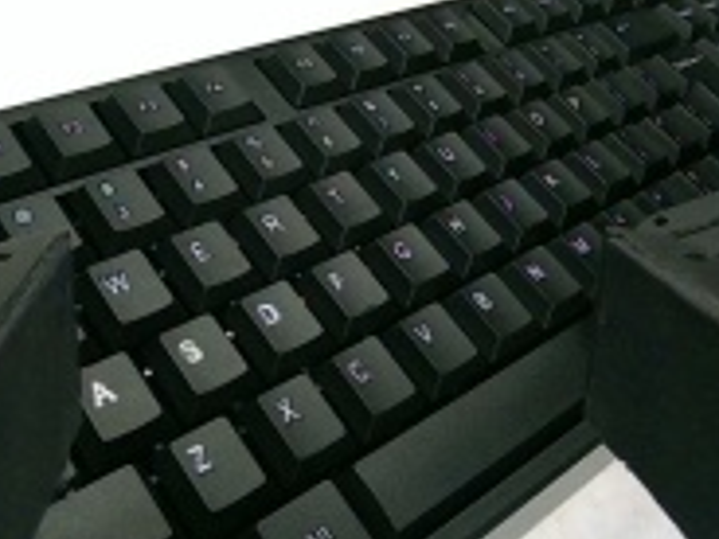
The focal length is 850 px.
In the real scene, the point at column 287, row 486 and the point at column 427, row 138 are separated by 10.7 centimeters, point to point.
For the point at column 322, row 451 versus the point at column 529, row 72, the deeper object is the point at column 529, row 72.
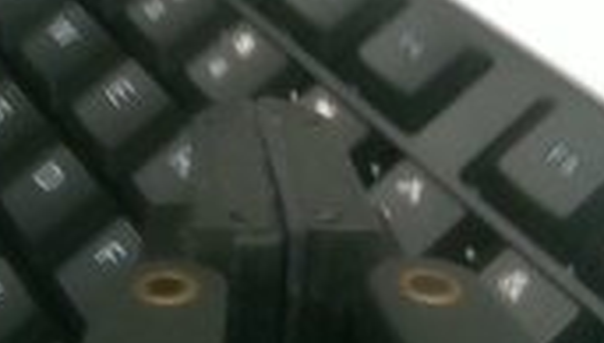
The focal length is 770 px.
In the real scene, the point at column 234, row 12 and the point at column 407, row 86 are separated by 3.5 centimeters, point to point.
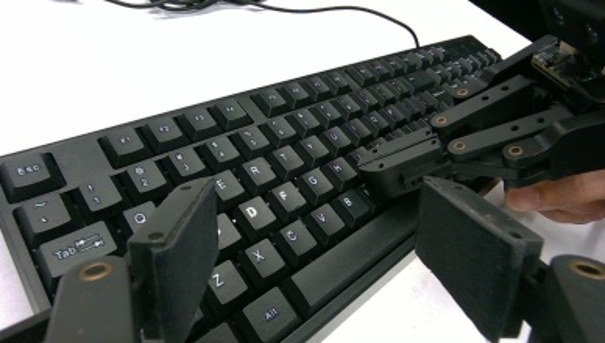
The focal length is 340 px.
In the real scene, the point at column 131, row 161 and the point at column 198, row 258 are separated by 9.0 centimeters, point to point.
